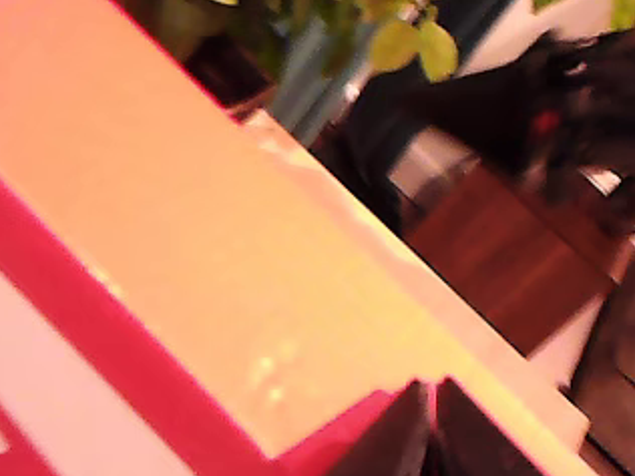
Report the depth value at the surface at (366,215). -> approx. 762 millimetres
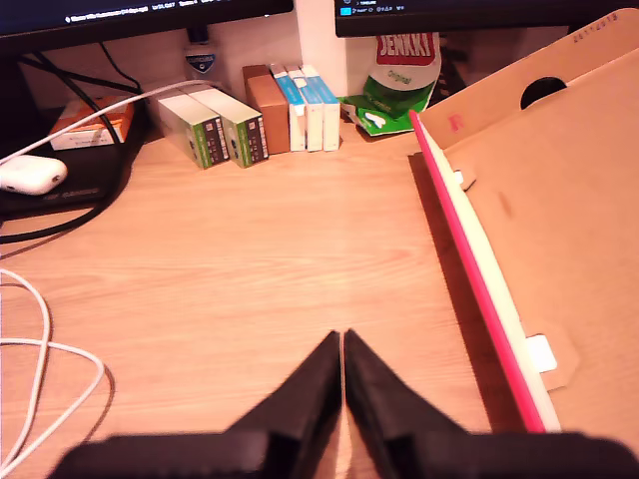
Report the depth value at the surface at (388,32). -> approx. 451 millimetres
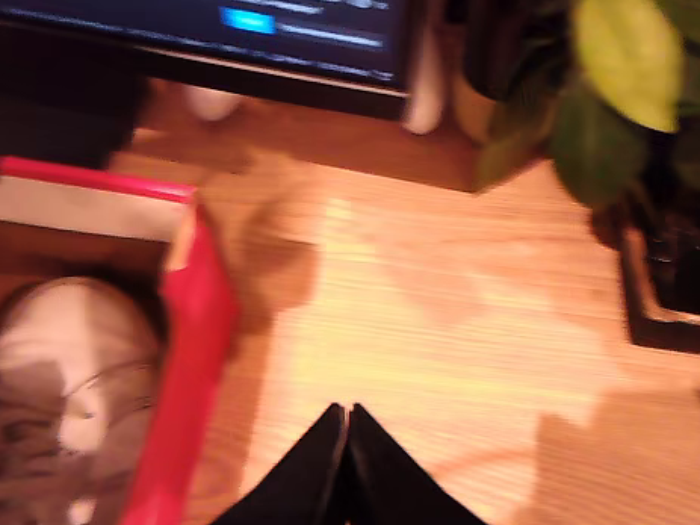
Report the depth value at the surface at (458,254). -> approx. 388 millimetres
